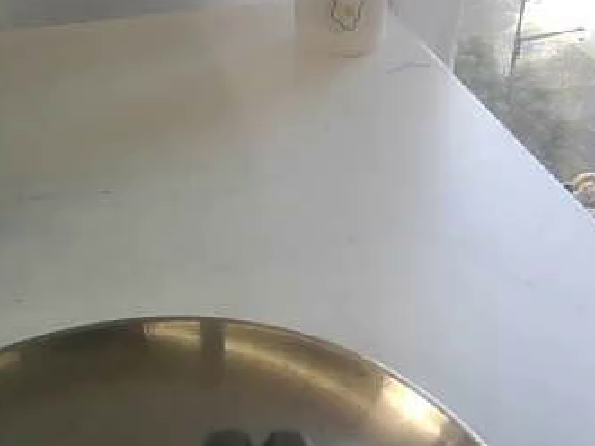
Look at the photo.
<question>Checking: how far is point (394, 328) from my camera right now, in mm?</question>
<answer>403</answer>
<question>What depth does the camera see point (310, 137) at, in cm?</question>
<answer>56.0</answer>
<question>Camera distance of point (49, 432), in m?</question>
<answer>0.316</answer>
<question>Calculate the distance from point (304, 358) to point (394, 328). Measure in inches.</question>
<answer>3.3</answer>
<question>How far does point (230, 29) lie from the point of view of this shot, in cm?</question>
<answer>72.1</answer>
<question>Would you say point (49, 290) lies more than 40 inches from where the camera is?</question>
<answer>no</answer>
